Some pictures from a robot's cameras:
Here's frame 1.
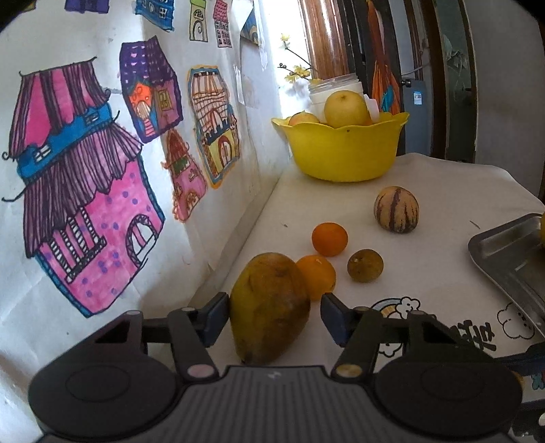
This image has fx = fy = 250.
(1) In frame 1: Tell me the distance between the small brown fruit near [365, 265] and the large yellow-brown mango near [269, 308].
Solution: 9.0 centimeters.
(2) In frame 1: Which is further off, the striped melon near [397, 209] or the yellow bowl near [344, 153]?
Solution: The yellow bowl.
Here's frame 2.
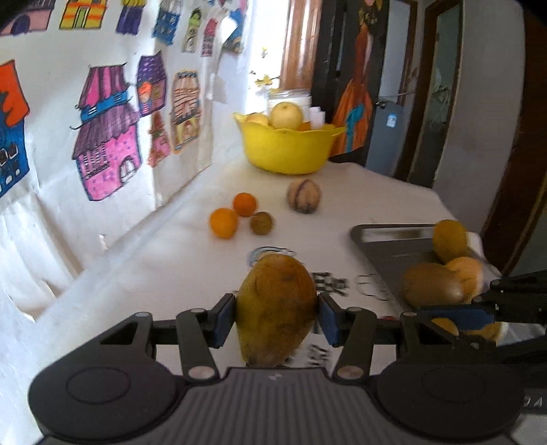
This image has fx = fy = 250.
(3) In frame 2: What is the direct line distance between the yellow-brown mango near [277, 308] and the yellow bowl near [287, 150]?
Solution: 33.4 centimeters.
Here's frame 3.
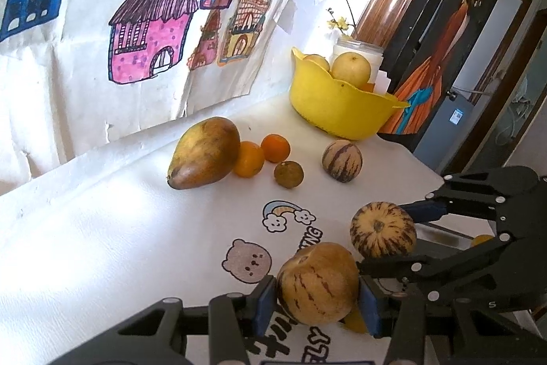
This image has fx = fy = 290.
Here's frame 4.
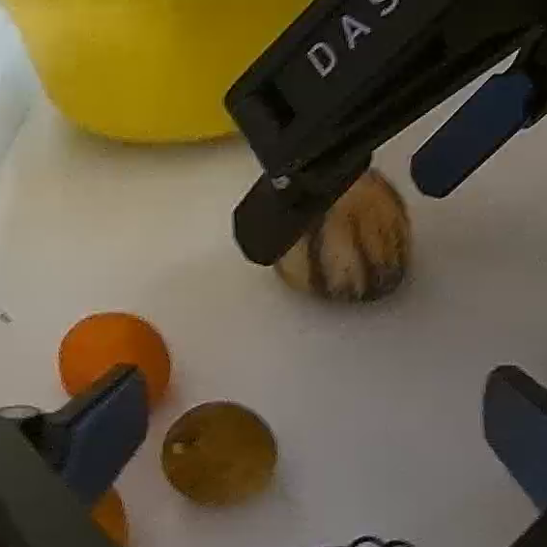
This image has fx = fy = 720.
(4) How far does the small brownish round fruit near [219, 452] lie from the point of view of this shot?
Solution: 16.2 centimeters.
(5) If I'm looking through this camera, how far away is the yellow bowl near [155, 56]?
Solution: 29.0 centimeters.
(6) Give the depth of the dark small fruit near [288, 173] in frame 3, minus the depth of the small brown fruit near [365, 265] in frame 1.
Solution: 9.3 centimeters.
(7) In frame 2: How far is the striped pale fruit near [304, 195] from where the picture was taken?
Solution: 33.6 centimeters.
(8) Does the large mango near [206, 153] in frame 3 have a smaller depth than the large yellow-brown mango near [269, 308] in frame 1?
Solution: No.
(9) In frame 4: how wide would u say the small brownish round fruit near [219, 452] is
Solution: 2.9 centimeters.
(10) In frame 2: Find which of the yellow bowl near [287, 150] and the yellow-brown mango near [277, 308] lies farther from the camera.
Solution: The yellow bowl.
